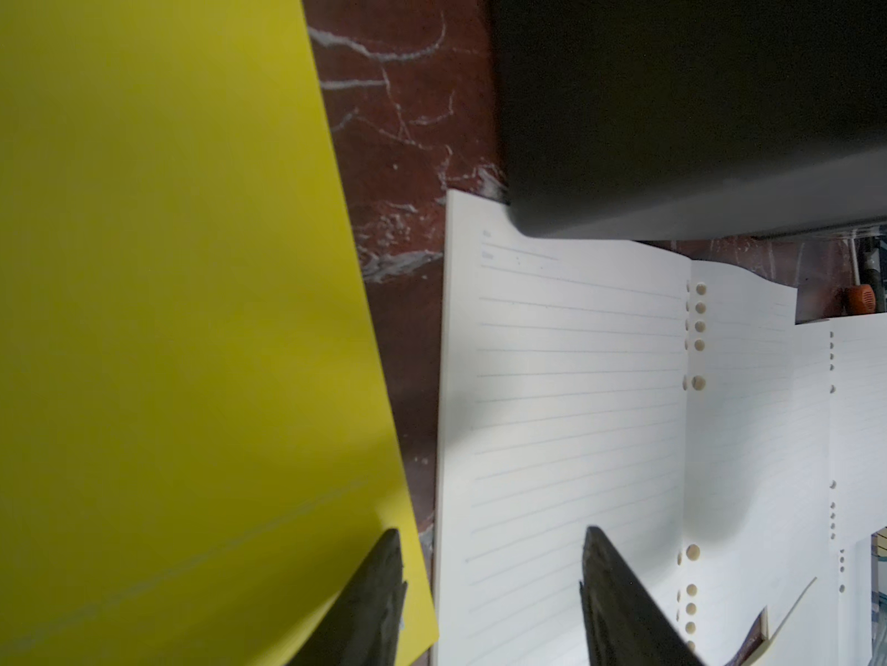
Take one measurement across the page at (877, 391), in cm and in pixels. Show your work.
True span: about 21.3 cm
Endpoints: (877, 314), (877, 530)
Span in the image = 530 - 314 = 216 px
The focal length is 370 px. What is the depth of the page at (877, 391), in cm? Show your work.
Distance from the camera = focal length * true span / span in the image = 370 * 21.3 / 216 = 36.5 cm
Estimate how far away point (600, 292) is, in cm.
15.9
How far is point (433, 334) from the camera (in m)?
0.117
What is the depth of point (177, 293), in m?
0.079
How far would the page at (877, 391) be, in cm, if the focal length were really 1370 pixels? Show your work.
Distance from the camera = focal length * true span / span in the image = 1370 * 21.3 / 216 = 135.1 cm
